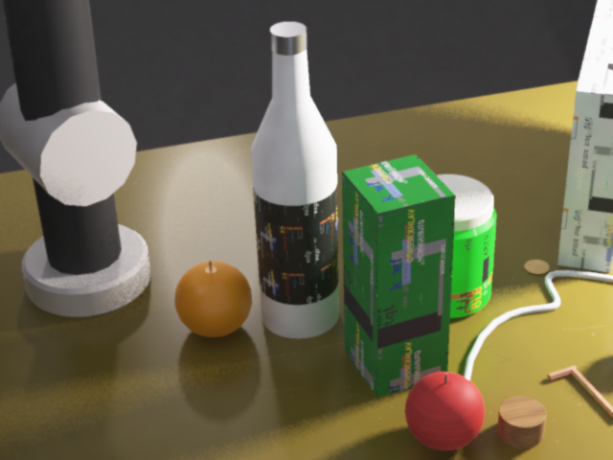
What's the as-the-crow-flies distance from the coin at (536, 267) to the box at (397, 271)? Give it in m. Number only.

0.273

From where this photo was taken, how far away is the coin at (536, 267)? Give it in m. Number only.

1.213

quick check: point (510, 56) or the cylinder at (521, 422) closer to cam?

cylinder at (521, 422)

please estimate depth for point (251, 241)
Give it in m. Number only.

1.271

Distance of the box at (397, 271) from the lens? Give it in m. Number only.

0.991

